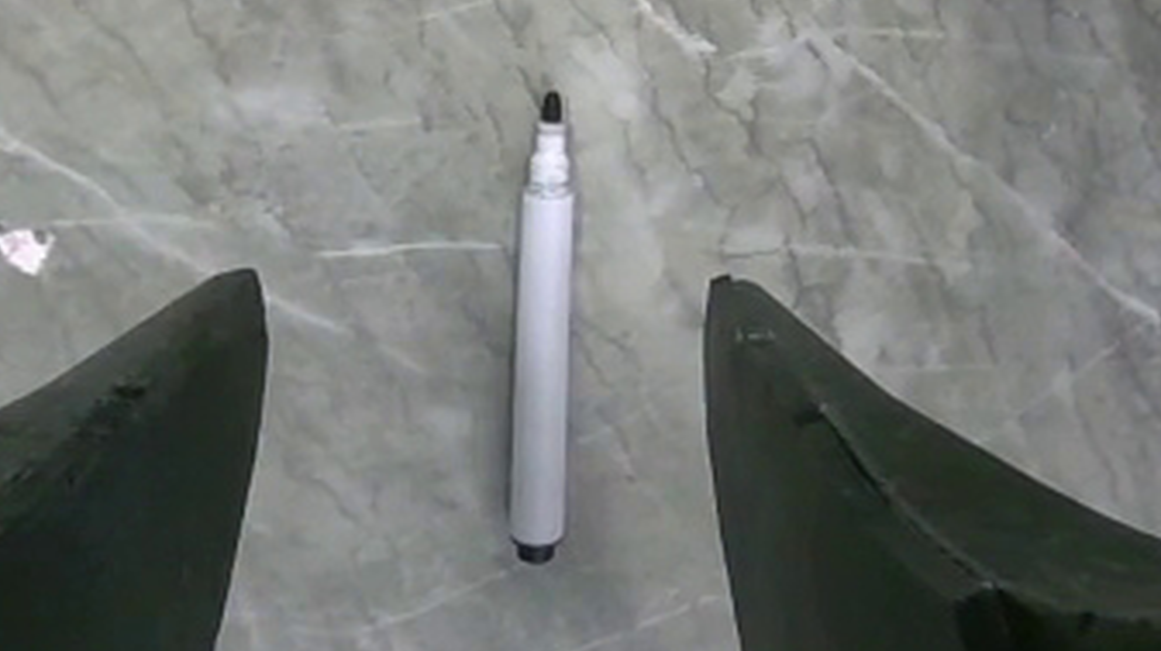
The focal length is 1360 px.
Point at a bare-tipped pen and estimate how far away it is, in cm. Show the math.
Pixel: (539, 322)
Endpoints: (535, 560), (548, 95)
Span in the image = √((548 - 535)² + (560 - 95)²) = 465 px
Real span ≈ 8.7 cm
Distance = focal length · real span / span in the image = 1360 · 8.7 / 465 = 25.4 cm
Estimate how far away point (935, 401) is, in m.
0.26
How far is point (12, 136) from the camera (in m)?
0.22
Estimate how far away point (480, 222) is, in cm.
23.7
